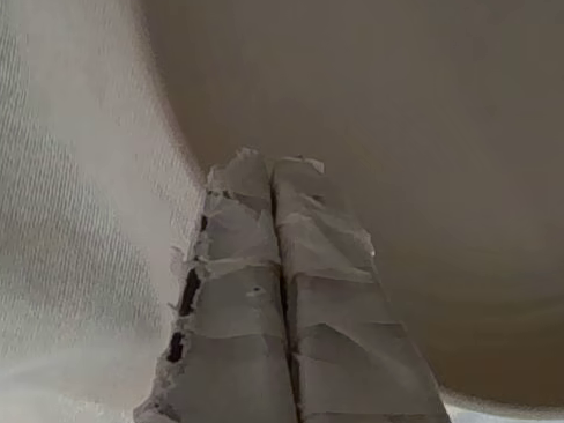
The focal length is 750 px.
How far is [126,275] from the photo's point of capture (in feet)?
0.586

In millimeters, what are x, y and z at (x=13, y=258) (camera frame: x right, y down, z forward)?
(-64, 11, 173)

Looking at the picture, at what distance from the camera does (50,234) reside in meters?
0.173

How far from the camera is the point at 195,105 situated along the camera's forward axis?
16.0 centimetres

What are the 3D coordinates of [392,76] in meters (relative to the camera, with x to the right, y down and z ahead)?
(0.025, -0.032, 0.181)

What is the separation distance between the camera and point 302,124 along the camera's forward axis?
172 mm

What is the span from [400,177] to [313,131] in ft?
0.083

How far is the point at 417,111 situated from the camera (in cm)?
18.4

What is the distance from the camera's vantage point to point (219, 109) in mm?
163

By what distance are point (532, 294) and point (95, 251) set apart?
11.0cm

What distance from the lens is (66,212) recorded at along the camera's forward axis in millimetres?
172

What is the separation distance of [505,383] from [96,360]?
101 mm

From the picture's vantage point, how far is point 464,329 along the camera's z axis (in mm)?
187

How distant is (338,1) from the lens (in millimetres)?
172

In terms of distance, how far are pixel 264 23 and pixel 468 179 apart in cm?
6.5

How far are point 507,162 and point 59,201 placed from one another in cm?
11.1

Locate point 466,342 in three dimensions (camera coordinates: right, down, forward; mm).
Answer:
(44, 32, 185)
